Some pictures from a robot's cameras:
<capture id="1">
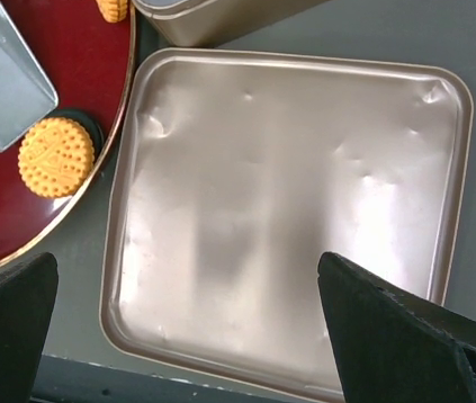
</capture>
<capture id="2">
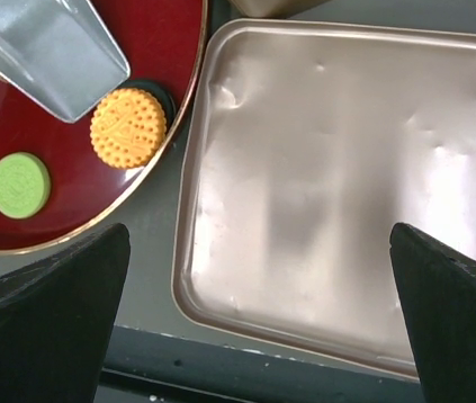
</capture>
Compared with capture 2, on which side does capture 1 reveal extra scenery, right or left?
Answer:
right
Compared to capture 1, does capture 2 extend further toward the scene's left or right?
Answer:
left
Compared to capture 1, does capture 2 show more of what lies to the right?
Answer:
no
